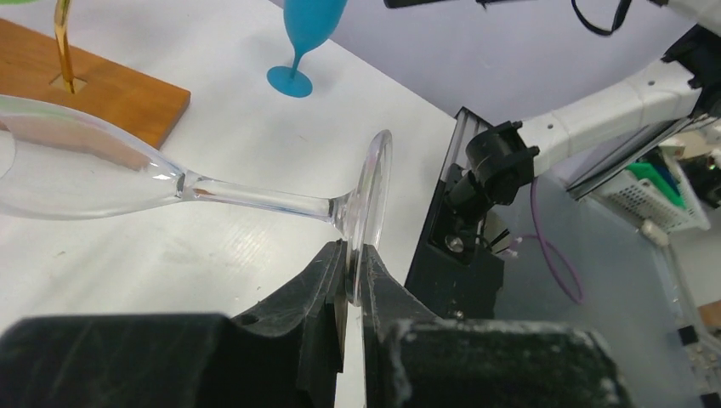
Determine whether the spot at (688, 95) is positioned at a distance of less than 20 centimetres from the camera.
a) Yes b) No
b)

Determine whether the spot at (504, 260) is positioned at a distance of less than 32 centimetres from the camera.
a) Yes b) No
b)

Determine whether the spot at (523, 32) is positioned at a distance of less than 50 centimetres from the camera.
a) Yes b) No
b)

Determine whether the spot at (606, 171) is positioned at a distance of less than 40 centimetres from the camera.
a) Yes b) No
b)

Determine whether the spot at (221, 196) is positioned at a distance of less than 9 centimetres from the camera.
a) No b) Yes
a)

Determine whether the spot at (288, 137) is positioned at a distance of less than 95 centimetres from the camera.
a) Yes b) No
a)

